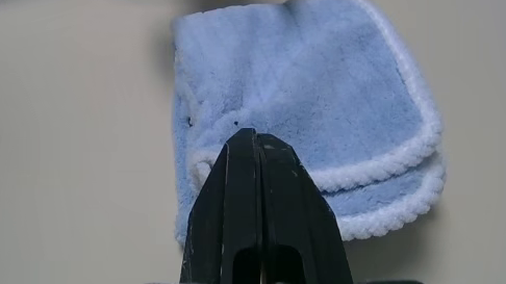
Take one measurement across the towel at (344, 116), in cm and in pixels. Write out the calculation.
True size ≈ 13.1 cm
Opposite edges: (173, 122), (438, 114)
Size in pixels = √((438 − 173)² + (122 − 114)²) = 265 px
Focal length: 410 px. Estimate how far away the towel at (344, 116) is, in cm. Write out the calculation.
Distance from the camera = focal length × true size / size in pixels = 410 × 13.1 / 265 = 20.3 cm
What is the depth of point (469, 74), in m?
0.281
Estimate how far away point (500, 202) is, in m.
0.207
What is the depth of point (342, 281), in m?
0.071
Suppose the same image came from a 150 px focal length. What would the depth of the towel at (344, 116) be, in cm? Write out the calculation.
Distance from the camera = focal length × true size / size in pixels = 150 × 13.1 / 265 = 7.4 cm
